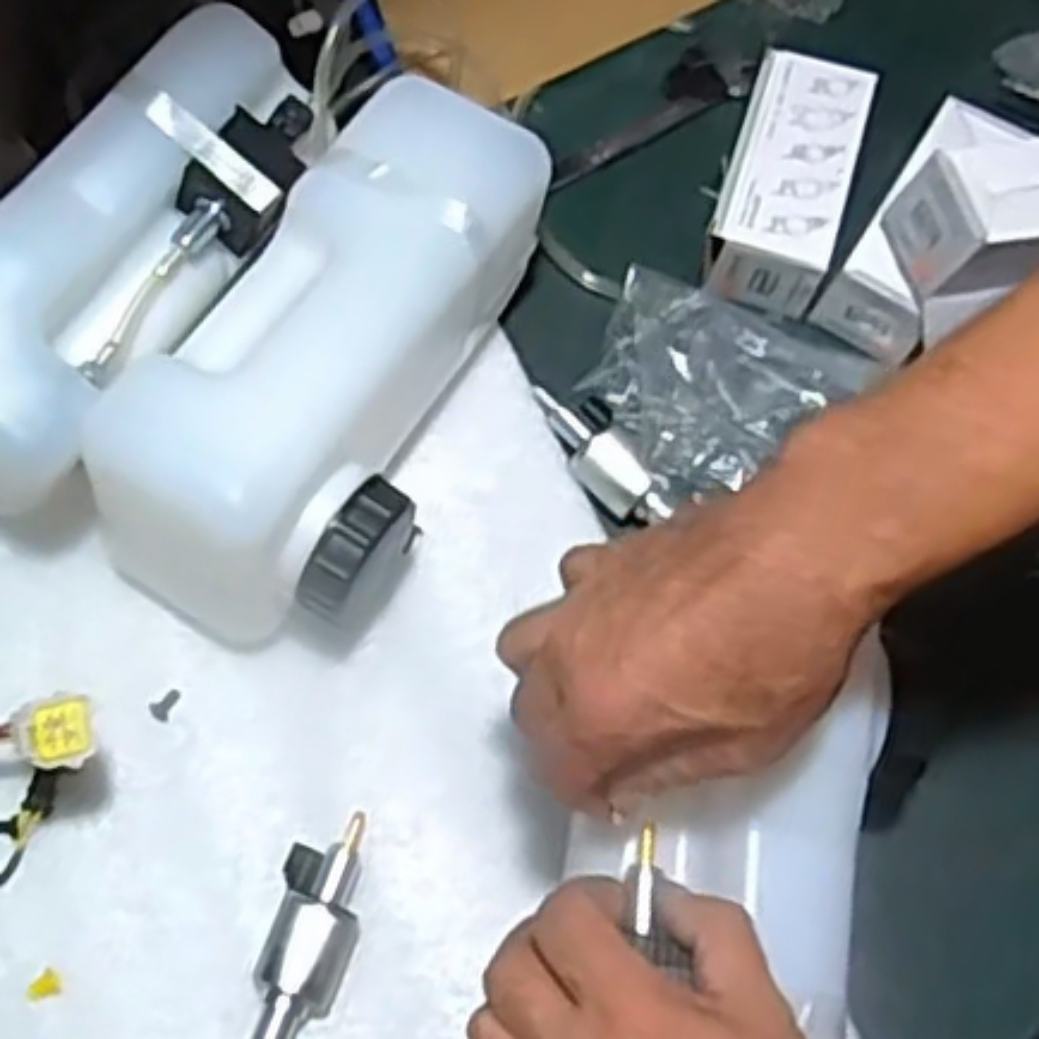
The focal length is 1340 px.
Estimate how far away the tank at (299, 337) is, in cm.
63.6
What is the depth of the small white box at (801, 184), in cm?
72.7
